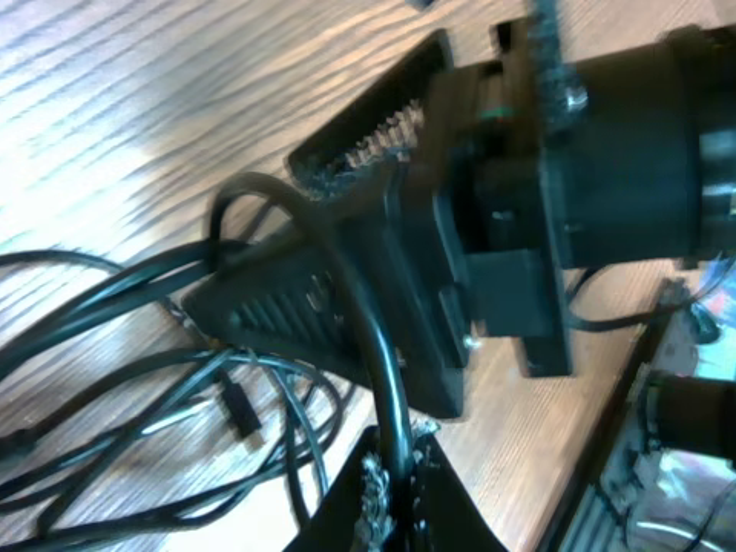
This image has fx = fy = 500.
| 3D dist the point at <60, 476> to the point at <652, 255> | 0.23 m. |
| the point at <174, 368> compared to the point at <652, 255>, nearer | The point at <652, 255>. |
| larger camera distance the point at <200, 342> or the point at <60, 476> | The point at <200, 342>. |
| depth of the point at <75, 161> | 0.22 m. |
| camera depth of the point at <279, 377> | 0.25 m. |
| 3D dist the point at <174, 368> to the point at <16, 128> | 0.12 m. |
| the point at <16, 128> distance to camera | 0.21 m. |
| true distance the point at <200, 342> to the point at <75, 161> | 0.09 m. |
